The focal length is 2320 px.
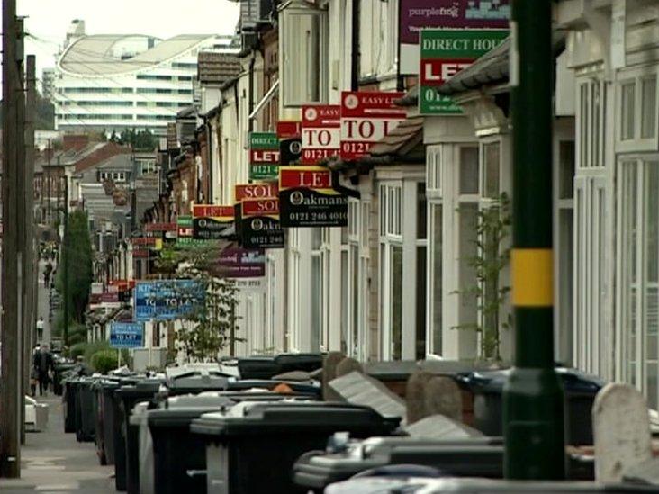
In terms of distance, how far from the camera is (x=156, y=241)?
74.7m

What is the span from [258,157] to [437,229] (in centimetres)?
1658

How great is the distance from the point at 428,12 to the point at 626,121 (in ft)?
31.8

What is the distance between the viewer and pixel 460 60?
23.2 metres

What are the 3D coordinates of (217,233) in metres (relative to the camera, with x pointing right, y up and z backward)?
(-2.45, 0.29, -50.65)

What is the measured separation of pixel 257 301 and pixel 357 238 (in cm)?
1775

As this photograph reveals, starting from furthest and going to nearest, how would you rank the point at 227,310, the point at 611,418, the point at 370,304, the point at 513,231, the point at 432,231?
the point at 227,310
the point at 370,304
the point at 432,231
the point at 611,418
the point at 513,231

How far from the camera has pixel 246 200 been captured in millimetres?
42667

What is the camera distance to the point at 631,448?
35.0ft

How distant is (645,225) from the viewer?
15.0 meters

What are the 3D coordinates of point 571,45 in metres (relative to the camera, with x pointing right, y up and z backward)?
(1.80, 1.50, -17.35)

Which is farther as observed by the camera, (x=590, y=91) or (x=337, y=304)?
(x=337, y=304)

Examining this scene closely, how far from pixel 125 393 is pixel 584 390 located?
46.2ft

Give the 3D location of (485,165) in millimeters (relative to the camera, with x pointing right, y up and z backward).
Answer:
(1510, 792, -22467)

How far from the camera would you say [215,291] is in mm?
48653

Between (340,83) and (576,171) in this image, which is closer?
(576,171)

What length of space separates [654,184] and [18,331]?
28416 millimetres

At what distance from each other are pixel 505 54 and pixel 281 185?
13.9m

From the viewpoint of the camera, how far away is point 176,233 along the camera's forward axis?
65.2 metres

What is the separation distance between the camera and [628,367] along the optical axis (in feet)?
50.1

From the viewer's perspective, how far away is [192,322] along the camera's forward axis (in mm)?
51330

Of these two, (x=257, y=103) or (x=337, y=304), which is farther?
(x=257, y=103)

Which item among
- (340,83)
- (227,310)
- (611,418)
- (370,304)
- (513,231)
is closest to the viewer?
(513,231)
